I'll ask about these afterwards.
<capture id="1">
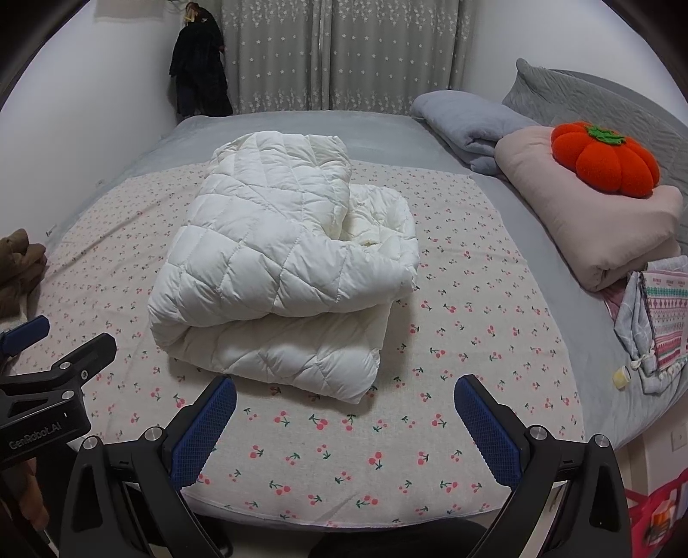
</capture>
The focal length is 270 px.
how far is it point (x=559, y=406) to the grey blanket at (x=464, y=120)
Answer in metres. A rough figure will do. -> 0.94 m
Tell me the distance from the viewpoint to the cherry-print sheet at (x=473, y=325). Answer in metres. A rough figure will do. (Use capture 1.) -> 0.32 m
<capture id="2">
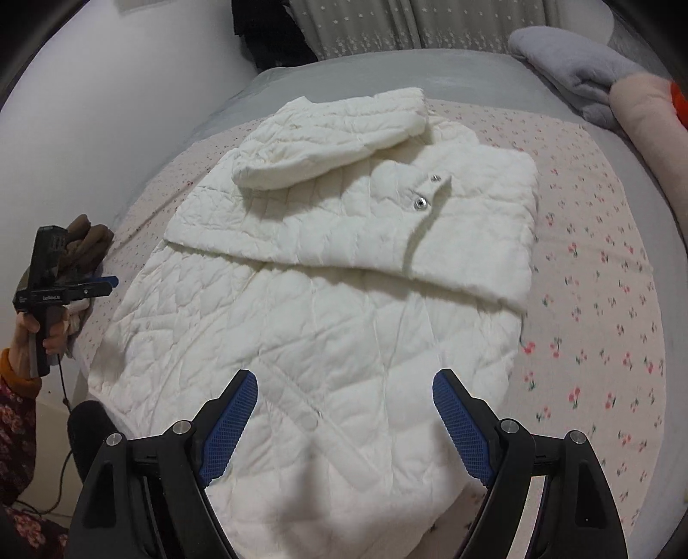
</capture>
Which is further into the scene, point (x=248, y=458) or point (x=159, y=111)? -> point (x=159, y=111)
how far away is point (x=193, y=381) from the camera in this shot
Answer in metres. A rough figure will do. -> 0.20 m
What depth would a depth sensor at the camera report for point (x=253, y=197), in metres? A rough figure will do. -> 0.29 m
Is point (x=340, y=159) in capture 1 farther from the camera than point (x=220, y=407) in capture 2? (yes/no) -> yes
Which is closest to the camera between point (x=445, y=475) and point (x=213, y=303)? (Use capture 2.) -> point (x=445, y=475)
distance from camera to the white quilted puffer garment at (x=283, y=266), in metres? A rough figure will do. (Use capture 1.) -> 0.20 m
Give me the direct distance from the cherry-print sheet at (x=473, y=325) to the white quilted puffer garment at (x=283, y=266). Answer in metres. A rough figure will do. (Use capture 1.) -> 0.26 m
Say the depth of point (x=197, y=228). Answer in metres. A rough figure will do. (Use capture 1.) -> 0.23 m
